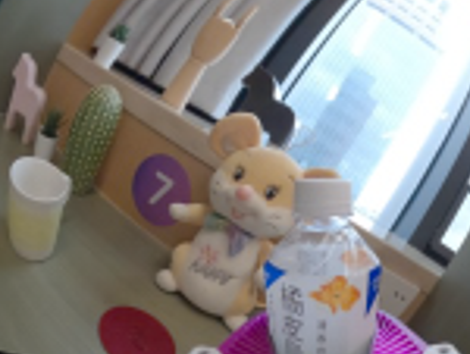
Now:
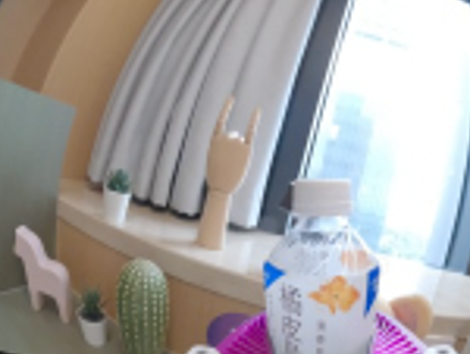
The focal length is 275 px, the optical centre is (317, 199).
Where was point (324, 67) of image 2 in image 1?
[337, 6]
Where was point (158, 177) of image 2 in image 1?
[151, 52]
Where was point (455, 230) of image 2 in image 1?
[410, 201]
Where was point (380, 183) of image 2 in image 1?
[352, 129]
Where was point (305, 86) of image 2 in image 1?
[312, 19]
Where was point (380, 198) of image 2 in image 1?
[347, 143]
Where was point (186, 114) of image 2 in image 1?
[197, 6]
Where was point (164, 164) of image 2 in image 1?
[161, 42]
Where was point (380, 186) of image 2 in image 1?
[351, 132]
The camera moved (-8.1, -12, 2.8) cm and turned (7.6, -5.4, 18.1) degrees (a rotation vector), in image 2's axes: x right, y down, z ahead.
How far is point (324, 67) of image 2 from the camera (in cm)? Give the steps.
Same point in image 1: (337, 6)
Lens distortion: too large to triangulate
Estimated depth ≈ 90.7 cm
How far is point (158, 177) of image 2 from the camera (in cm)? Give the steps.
Same point in image 1: (151, 52)
Lens distortion: too large to triangulate
Estimated depth ≈ 64.8 cm
